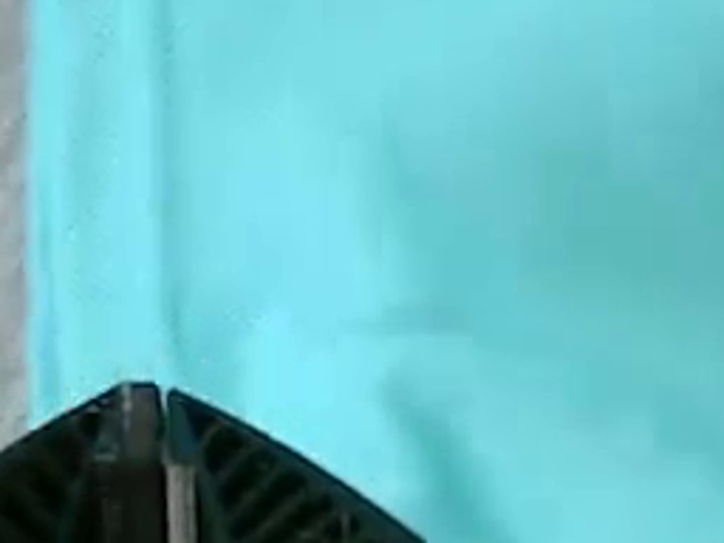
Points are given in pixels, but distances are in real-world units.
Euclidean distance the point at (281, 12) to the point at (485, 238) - 5 centimetres
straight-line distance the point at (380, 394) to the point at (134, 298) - 4 centimetres
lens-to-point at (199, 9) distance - 20 centimetres
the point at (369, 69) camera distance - 20 centimetres
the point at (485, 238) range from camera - 21 centimetres
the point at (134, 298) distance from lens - 21 centimetres
